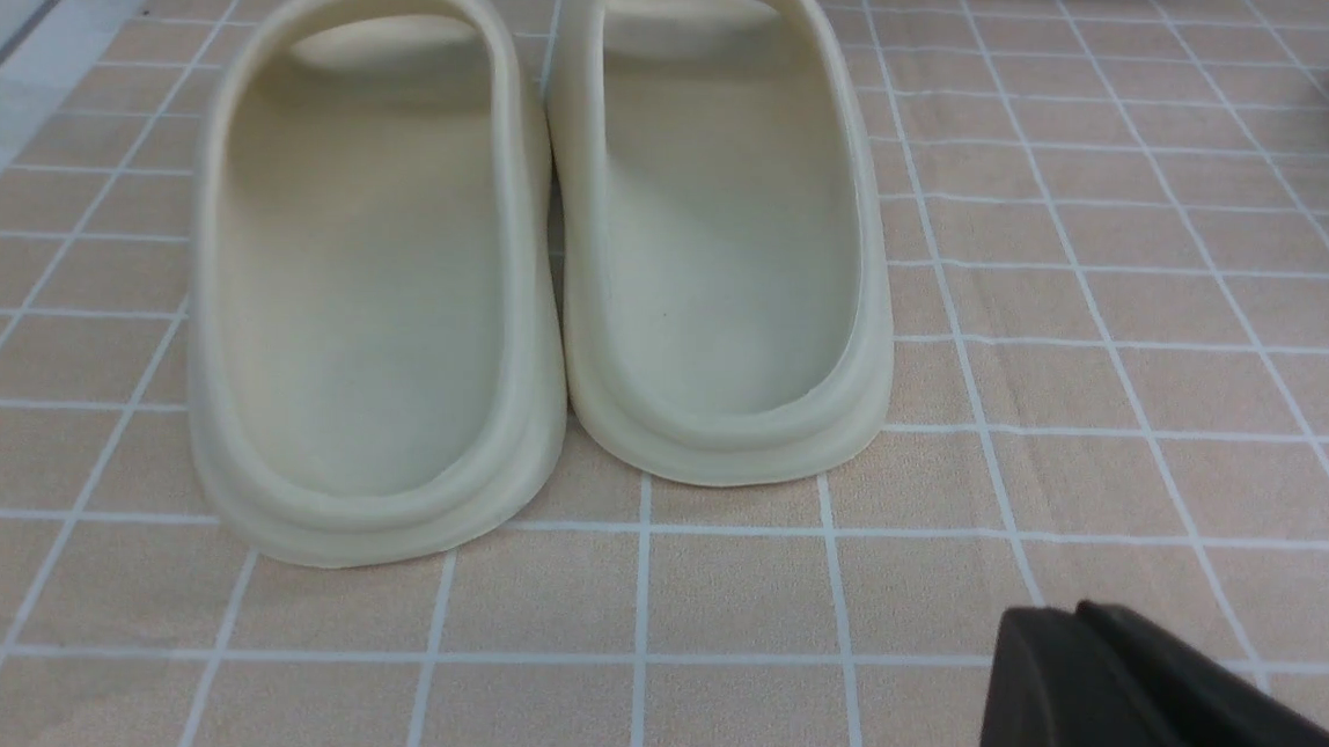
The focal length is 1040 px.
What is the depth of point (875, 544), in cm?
28.1
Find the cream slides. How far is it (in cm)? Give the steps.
Pixel: (719, 256)
Edge pixels: (566, 249), (881, 226)
Size in pixels = √((881 − 566)² + (249 − 226)²) = 316 px
Real size ≈ 9.5 cm
Depth = focal length × real size ÷ size in pixels = 1040 × 9.5 ÷ 316 = 31.3 cm
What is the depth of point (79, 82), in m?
0.478
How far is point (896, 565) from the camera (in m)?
0.275
